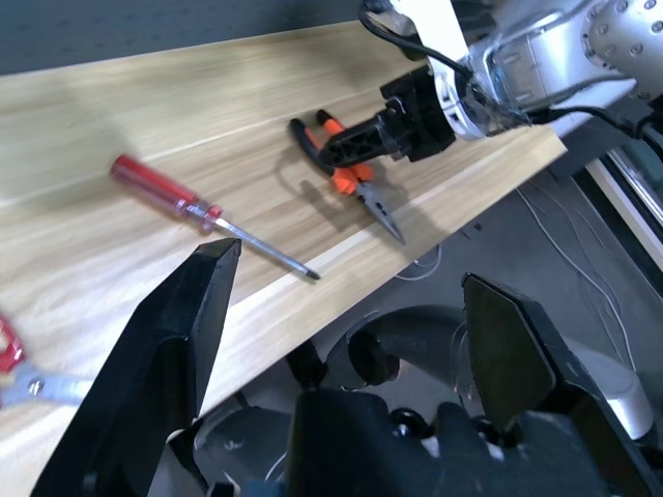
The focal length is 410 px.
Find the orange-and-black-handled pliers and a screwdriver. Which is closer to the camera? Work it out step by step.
Orange-and-black-handled pliers: at (353, 180), depth ≈ 38.5 cm
Screwdriver: at (157, 188), depth ≈ 30.1 cm
Depths: 30.1 < 38.5
Closer: screwdriver
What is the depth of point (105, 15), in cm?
29.8
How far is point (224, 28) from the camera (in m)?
0.391
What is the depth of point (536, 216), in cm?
137.0
